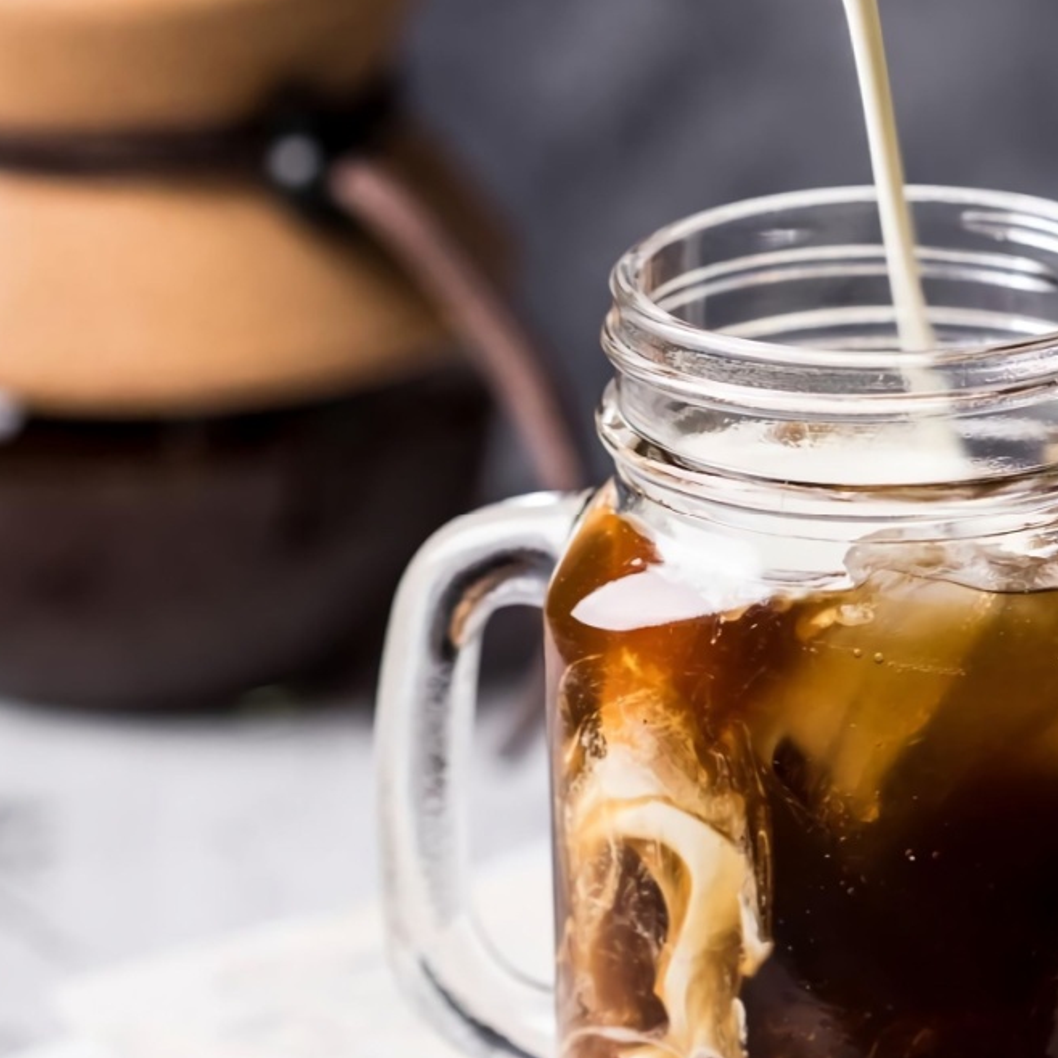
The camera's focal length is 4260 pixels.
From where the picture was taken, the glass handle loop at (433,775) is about 49 cm away.
